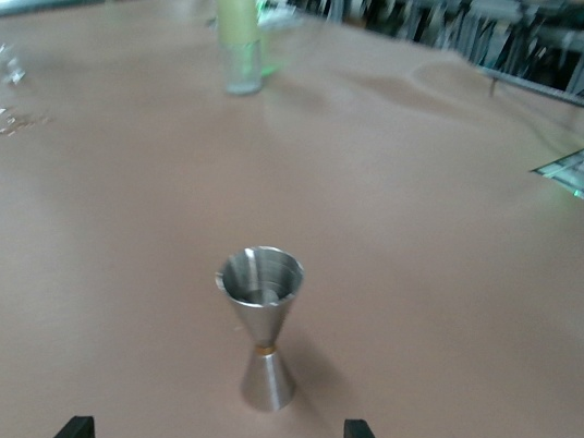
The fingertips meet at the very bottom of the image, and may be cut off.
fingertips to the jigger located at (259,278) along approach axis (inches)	3.8
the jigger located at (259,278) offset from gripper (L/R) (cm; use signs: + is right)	1.7
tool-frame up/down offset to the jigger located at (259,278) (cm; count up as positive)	4.7
